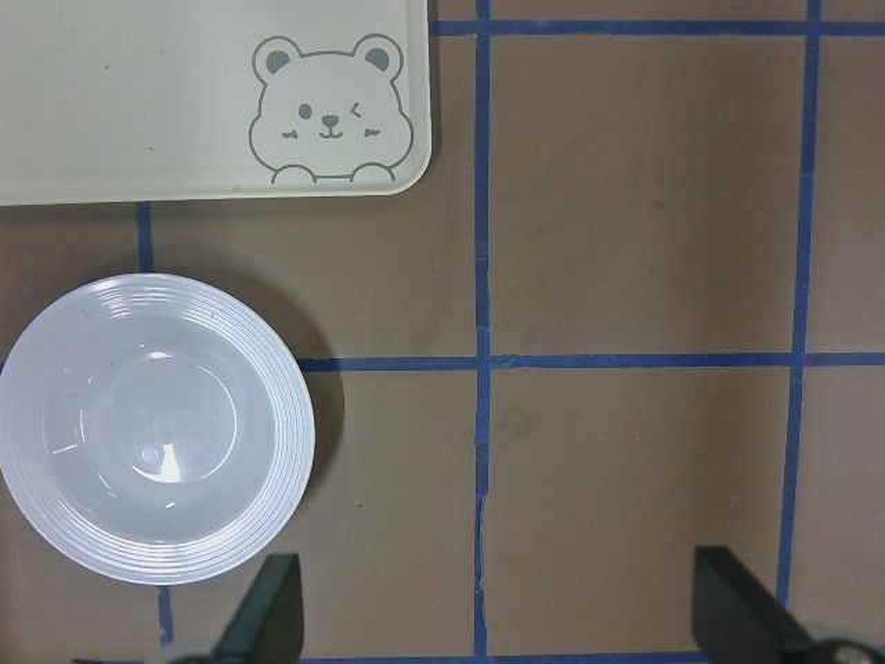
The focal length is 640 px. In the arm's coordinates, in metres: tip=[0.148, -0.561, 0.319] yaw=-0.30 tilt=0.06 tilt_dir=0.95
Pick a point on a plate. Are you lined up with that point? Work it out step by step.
Plate: at (158, 415)
Where the gripper would land: (454, 387)
Offset right in the picture ≈ -0.219 m
Offset up in the picture ≈ -0.014 m
Picture right, in the arm's axes = (cos(yaw), sin(yaw)) = (cos(-0.30), sin(-0.30)) = (0.955, -0.296)
Picture up, in the arm's axes = (-sin(yaw), cos(yaw)) = (0.296, 0.955)
Move = offset right · picture right + offset up · picture up = -0.219 · (0.955, -0.296) + (-0.014) · (0.296, 0.955) = (-0.213, 0.051) m
Target = tip + move = (0.148, -0.561) + (-0.213, 0.051) = (-0.065, -0.510) m
Length of the move = √((-0.213)² + 0.051²) = 0.219 m
Lined up (within 0.02 m)? 0.219 ≥ 0.02, so no
